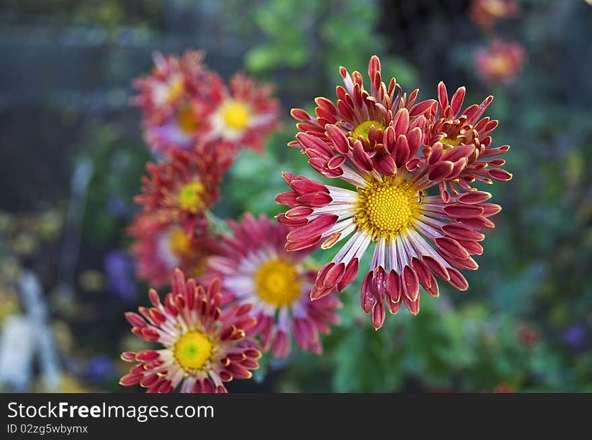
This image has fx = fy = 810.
Query: Which object has the greater depth, the flower with yellow center near (272, 286) or the daisy-like flower near (385, 214)?
Result: Between the flower with yellow center near (272, 286) and the daisy-like flower near (385, 214), the object deeper in the scene is the flower with yellow center.
Query: Does the camera see the spot at pixel (465, 246) from a shorter distance than the spot at pixel (426, 347)? (Y/N)
Result: Y
Query: distance from camera to the yellow pollen disc near (386, 207)? In inches, please. No need to be exact.
Result: Relative to the camera, the yellow pollen disc near (386, 207) sits at a depth of 8 inches.
Query: I want to know how far the spot at pixel (417, 181) is from the camera. In inches, please. No need to be exact.
Result: The estimated depth of the spot at pixel (417, 181) from the camera is 8 inches.
Query: Compute the depth of the spot at pixel (475, 136) in camera coordinates. In inches, please. No need to be exact.
Result: The camera sees the spot at pixel (475, 136) at a depth of 8 inches.
